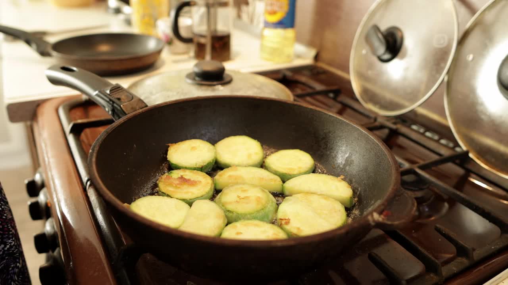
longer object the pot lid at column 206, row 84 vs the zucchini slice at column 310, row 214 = pot lid
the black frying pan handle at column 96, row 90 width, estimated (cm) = 2.5
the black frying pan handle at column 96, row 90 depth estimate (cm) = 59.1
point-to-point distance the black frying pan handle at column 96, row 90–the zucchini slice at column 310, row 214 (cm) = 27.0
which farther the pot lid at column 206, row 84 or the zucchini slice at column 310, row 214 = pot lid
